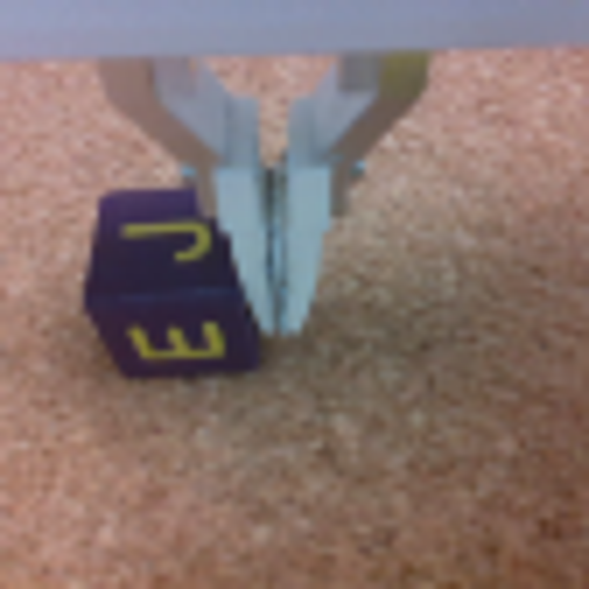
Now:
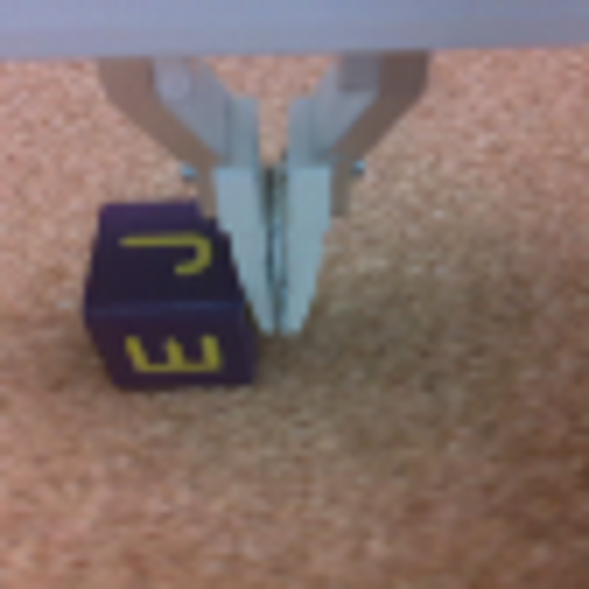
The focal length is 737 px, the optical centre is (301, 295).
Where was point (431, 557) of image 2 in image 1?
[158, 540]
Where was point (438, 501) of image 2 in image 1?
[175, 485]
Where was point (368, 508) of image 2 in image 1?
[107, 495]
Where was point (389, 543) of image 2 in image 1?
[120, 528]
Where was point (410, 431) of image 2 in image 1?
[162, 418]
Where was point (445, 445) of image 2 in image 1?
[193, 430]
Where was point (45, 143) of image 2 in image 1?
out of view
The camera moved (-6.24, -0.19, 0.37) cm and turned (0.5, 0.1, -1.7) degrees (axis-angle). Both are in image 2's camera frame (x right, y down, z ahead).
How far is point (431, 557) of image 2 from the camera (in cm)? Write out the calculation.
Match in image 1: (158, 540)
Lens distortion: small
Corrected for the turn = (158, 540) rotated by (-0.5, -0.1, 1.7) degrees = (149, 543)
Parallax in x = 149 - 431 = -282 px
Pixels from centre = 149 - 301 = -152 px
Depth = (focal length * move right - pixels from centre * move ahead) / parallax = (737 * (-6.24) - (-152) * 0.37) / (-282) = (-4598.88 - (-56.24)) / (-282) = -4542.64 / (-282) = 16.1 cm
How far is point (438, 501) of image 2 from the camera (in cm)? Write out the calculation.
Match in image 1: (175, 485)
Lens distortion: small
Corrected for the turn = (175, 485) rotated by (-0.5, -0.1, 1.7) degrees = (168, 488)
Parallax in x = 168 - 438 = -270 px
Pixels from centre = 168 - 301 = -133 px
Depth = (focal length * move right - pixels from centre * move ahead) / parallax = (737 * (-6.24) - (-133) * 0.37) / (-270) = (-4598.88 - (-49.21)) / (-270) = -4549.67 / (-270) = 16.9 cm
